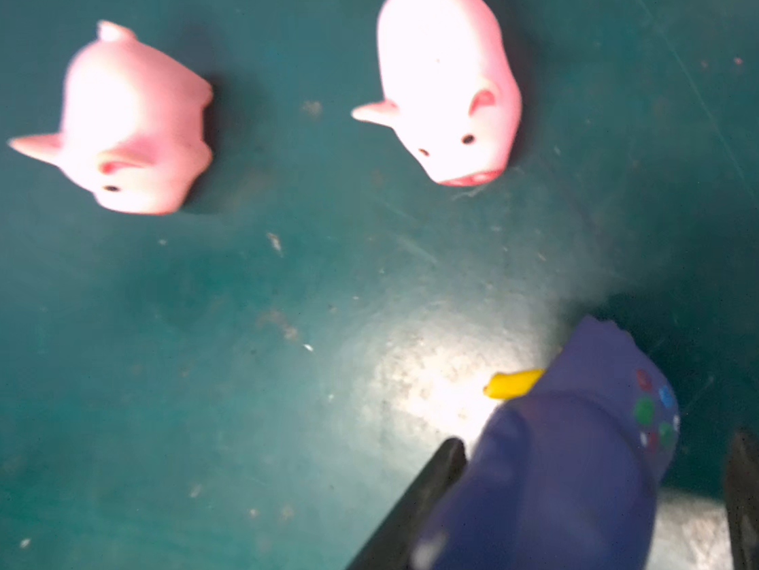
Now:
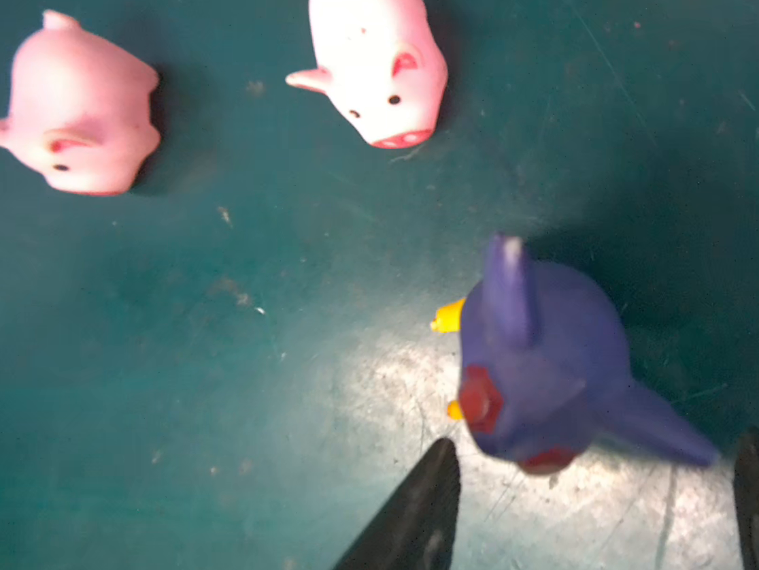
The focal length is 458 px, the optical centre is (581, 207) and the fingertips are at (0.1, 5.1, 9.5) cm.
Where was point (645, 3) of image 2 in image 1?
[748, 37]
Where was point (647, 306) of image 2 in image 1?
[737, 380]
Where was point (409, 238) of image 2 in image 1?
[470, 283]
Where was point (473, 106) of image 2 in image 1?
[547, 142]
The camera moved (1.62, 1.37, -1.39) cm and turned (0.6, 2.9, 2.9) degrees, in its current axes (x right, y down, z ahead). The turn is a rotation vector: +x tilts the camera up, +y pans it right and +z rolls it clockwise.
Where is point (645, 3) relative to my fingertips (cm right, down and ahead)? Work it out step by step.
Same point in image 1: (748, 37)
Lens distortion: small
Without the rotation = (748, 37) rotated by (-0.6, -2.9, -2.9) degrees = (713, 38)
Shift in x = 713 - 645 = 68 px
Pixels from centre = 713 - 581 = 132 px
Depth = (focal length * move right - pixels from centre * move ahead) / shift = (458 * 1.62 - 132 * (-1.39)) / 68 = (741.96 - (-183.48)) / 68 = 925.44 / 68 = 13.6 cm
Right of the camera: about 1.9 cm
Down from the camera: about -5.6 cm
From the fingertips = (right, down, depth) - fingertips = (1.9, -5.6, 13.6) - (0.1, 5.1, 9.5) = (1.8, -10.7, 4.1) cm
If I closed now, would that point be between the fingertips? no
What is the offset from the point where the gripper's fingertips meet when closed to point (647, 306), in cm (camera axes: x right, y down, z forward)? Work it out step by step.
Same point in image 1: (737, 380)
Lens distortion: small
Without the rotation = (737, 380) rotated by (-0.6, -2.9, -2.9) degrees = (721, 375)
Shift in x = 721 - 647 = 74 px
Pixels from centre = 721 - 581 = 140 px
Depth = (focal length * move right - pixels from centre * move ahead) / shift = (458 * 1.62 - 140 * (-1.39)) / 74 = (741.96 - (-194.6)) / 74 = 936.56 / 74 = 12.7 cm
Right of the camera = (x - centre x) * depth / focal length = (647 - 581) * 12.7 / 458 = 1.8 cm
Down from the camera = (y - centre y) * depth / focal length = (306 - 207) * 12.7 / 458 = 2.7 cm
From the fingertips = (right, down, depth) - fingertips = (1.8, 2.7, 12.7) - (0.1, 5.1, 9.5) = (1.7, -2.4, 3.2) cm
If I closed now, would that point be between the fingertips? no
